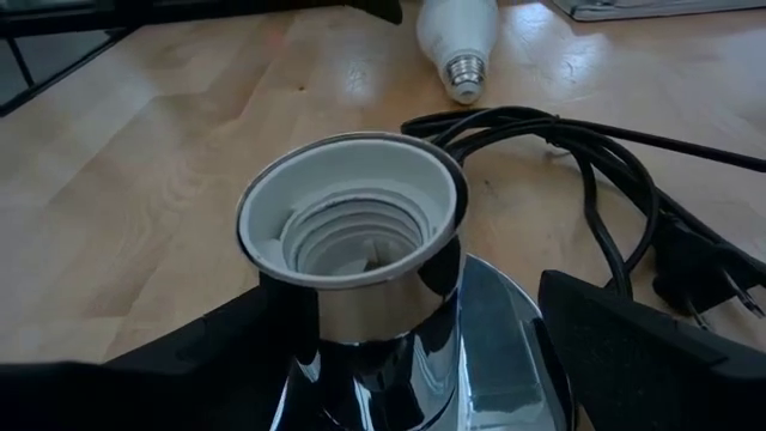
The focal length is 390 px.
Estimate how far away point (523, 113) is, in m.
0.20
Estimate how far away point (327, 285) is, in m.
0.08
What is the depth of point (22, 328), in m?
0.15
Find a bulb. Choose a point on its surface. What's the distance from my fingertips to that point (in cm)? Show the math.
Where the fingertips would meet: pixel (422, 284), depth ~ 10.9 cm
Bulb: pixel (456, 22), depth ~ 25.3 cm
Forward = object depth - fingertip depth = 25.3 - 10.9 = 14.4 cm
Right of the fingertips ~ 3.7 cm
Down from the fingertips ~ -14.6 cm
Total distance = sqrt(forward**2 + right**2 + down**2) = sqrt(14.4**2 + 3.7**2 + (-14.6)**2) = 20.8 cm
